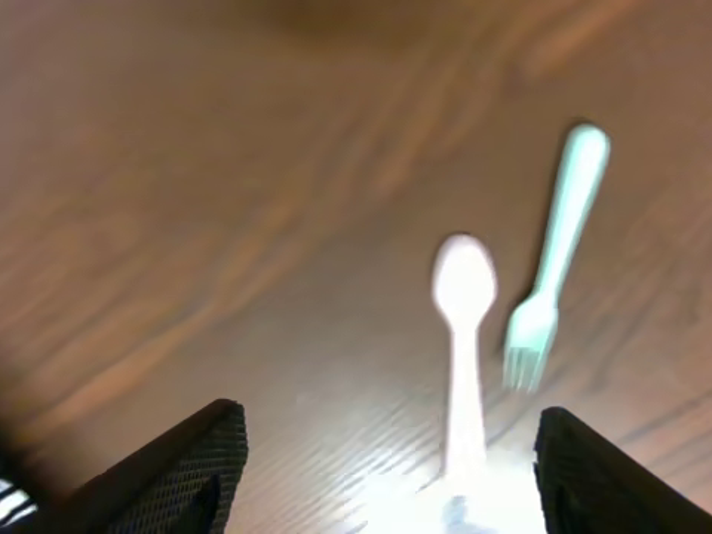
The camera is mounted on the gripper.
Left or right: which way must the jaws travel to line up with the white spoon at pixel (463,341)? right
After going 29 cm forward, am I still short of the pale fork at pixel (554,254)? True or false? false
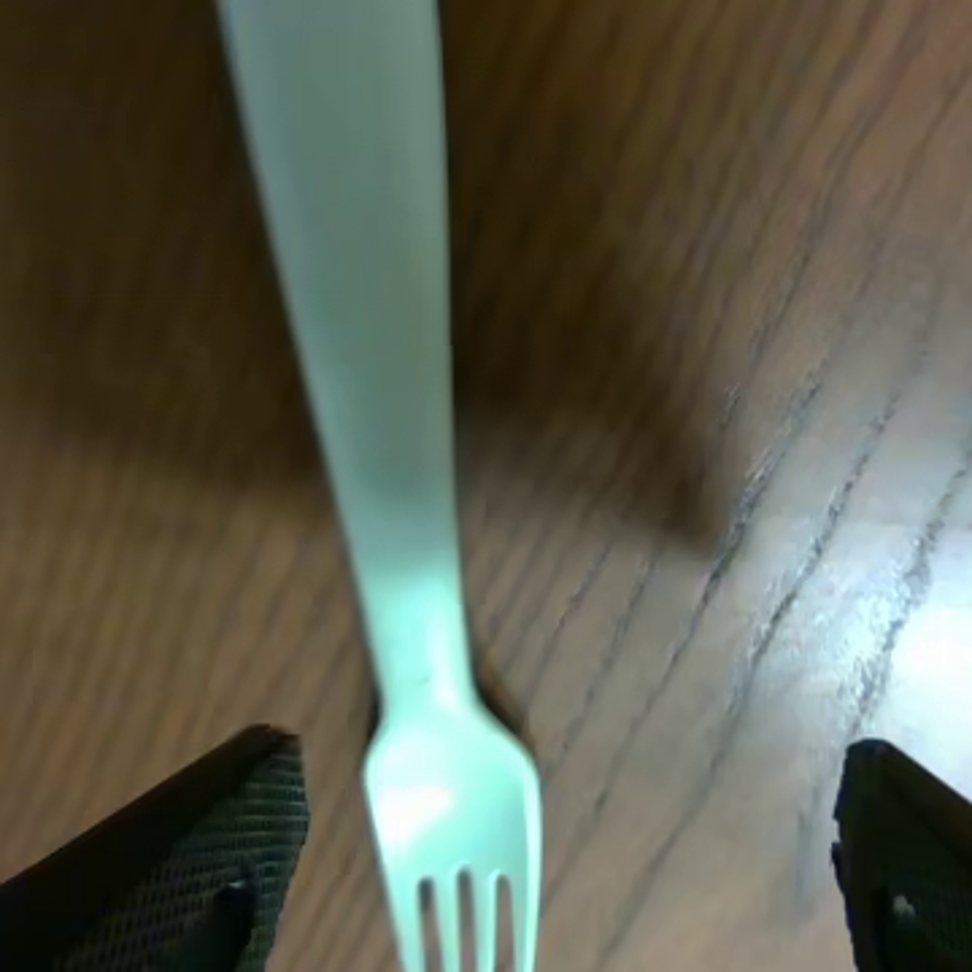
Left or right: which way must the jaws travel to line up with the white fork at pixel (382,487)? left
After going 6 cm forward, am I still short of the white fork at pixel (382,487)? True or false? false
